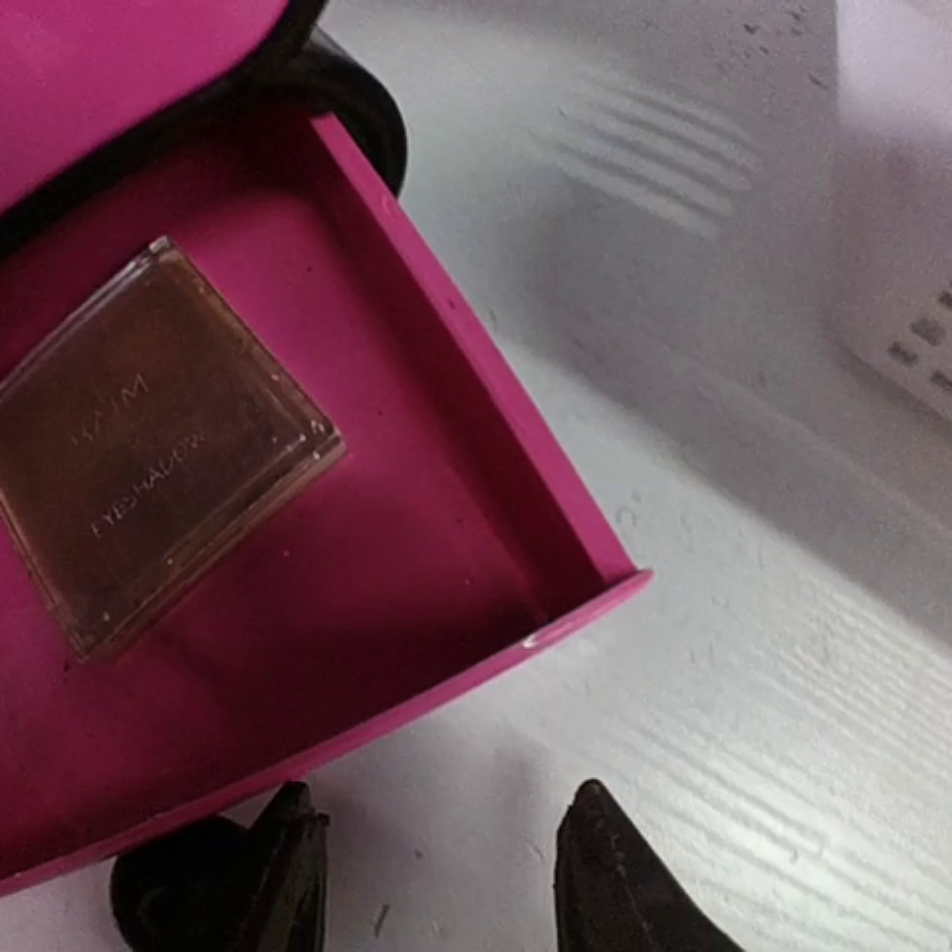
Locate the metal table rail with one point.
metal table rail not found

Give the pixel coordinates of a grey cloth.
grey cloth not visible

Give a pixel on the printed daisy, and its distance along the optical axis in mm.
no printed daisy visible

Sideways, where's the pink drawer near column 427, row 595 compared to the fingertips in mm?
left 3 mm

